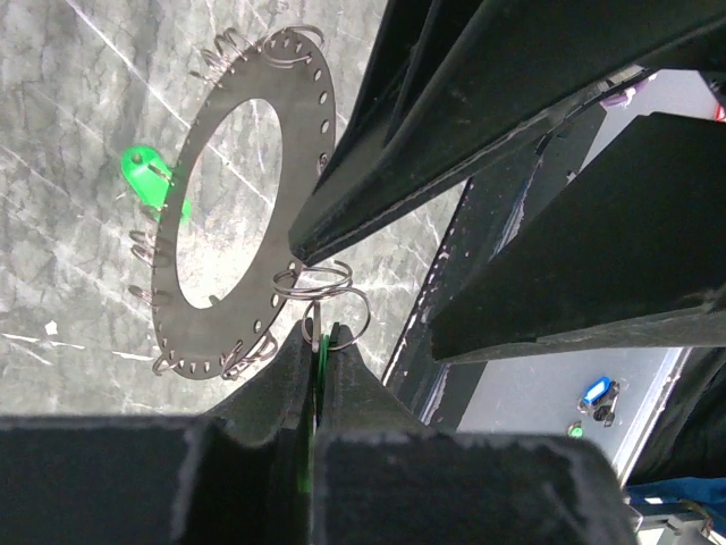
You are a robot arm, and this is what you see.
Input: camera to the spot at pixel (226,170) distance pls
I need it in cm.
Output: I'd estimate 30.0 cm.
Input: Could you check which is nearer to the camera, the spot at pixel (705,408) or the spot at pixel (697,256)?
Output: The spot at pixel (697,256), by the look of it.
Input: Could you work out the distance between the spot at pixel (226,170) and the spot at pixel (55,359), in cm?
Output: The distance is about 15.0 cm.
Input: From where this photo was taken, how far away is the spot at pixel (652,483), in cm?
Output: Its depth is about 96.1 cm.
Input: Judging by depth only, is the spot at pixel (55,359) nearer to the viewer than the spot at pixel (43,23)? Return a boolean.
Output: false
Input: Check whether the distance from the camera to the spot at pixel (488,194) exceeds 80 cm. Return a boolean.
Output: false
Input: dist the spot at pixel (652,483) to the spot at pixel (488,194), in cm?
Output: Just about 85.0 cm.
